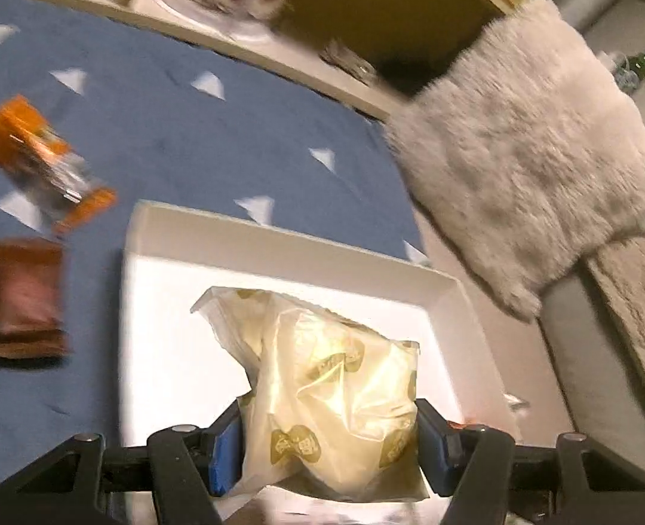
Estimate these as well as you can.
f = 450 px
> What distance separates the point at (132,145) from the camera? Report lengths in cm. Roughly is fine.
around 36 cm
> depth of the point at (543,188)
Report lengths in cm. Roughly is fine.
around 54 cm
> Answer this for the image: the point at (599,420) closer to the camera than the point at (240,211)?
no
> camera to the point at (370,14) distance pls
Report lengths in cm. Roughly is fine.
around 79 cm
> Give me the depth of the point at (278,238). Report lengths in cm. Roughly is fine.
around 35 cm
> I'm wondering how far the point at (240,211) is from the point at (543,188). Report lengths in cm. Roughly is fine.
around 40 cm
